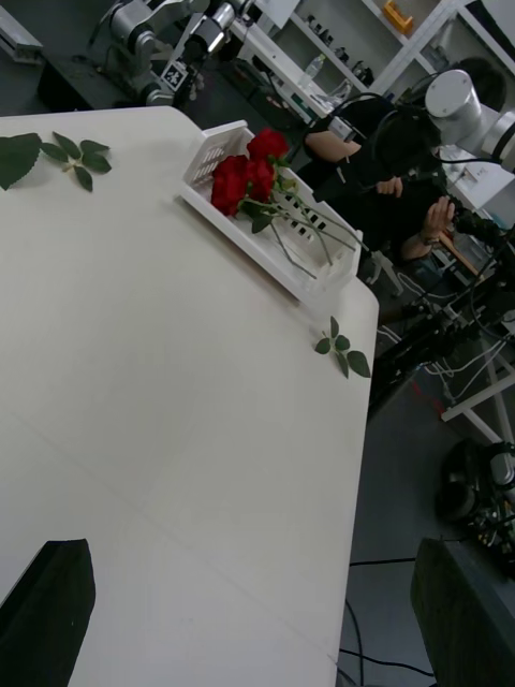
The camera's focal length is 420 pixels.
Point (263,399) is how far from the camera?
0.580 m
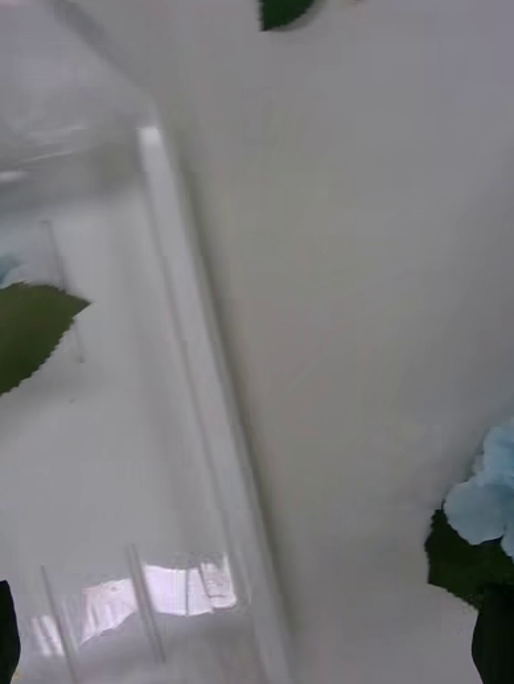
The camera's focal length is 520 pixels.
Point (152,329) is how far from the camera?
0.280 m
